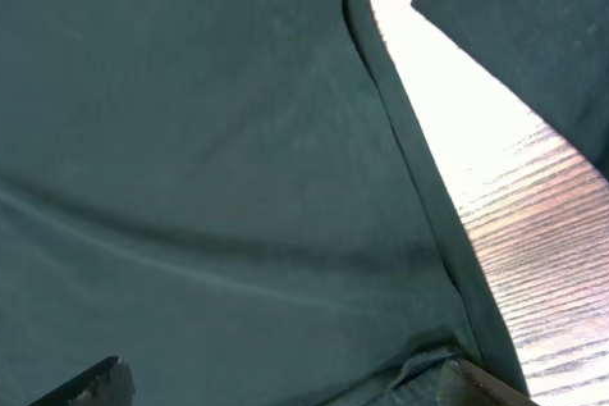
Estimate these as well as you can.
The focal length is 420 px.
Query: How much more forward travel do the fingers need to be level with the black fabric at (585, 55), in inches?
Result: 4.4 inches
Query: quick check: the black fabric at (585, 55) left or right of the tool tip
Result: right
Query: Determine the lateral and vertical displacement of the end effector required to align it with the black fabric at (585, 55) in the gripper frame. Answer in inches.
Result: right: 4.8 inches; up: 2.6 inches
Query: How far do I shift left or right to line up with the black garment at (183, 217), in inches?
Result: left: 2.7 inches
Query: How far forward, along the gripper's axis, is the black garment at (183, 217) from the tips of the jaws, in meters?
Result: 0.188 meters
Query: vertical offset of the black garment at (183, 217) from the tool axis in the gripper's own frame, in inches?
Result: down: 1.5 inches
